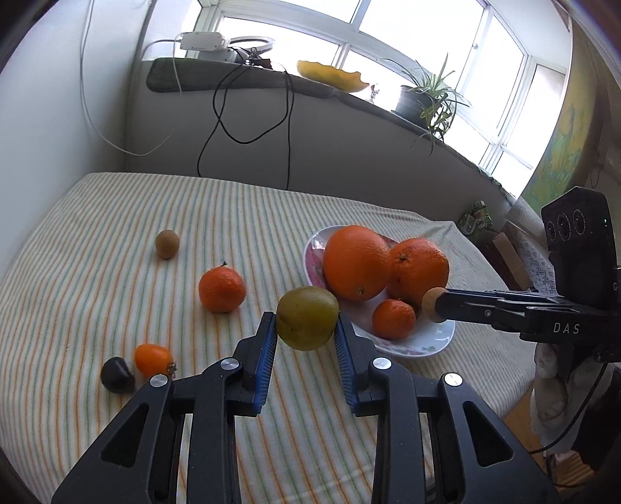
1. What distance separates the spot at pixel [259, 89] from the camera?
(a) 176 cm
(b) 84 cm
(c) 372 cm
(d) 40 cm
(d) 40 cm
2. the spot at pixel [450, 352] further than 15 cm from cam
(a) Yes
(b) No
(a) Yes
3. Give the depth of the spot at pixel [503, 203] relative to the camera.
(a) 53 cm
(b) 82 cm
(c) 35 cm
(b) 82 cm
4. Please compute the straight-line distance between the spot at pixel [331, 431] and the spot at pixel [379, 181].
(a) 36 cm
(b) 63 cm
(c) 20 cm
(b) 63 cm
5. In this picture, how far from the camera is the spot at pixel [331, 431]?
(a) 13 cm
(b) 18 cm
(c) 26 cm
(a) 13 cm
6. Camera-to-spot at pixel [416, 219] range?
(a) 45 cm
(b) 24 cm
(a) 45 cm
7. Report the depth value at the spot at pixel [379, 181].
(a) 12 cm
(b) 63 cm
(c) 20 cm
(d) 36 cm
(b) 63 cm
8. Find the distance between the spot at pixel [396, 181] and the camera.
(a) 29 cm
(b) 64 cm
(b) 64 cm
